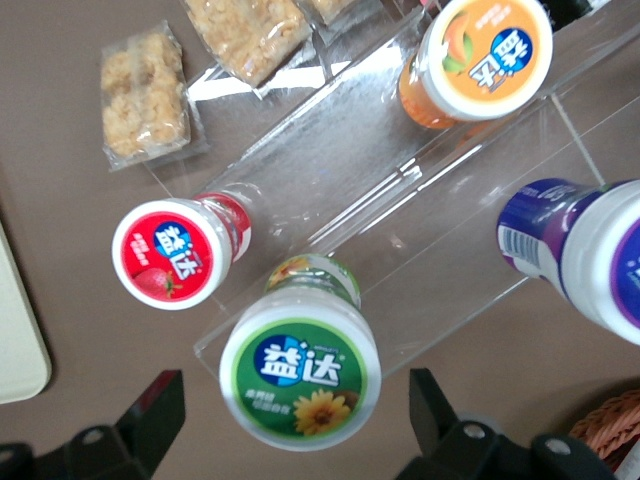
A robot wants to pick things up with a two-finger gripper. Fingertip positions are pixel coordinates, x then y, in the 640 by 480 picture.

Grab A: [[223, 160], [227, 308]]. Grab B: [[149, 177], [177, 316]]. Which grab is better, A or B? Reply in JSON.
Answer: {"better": "B", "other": "blocked"}

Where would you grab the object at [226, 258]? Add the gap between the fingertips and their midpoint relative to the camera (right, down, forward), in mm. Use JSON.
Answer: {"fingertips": [[174, 169], [181, 315]], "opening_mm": 83, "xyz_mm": [-82, 2, 214]}

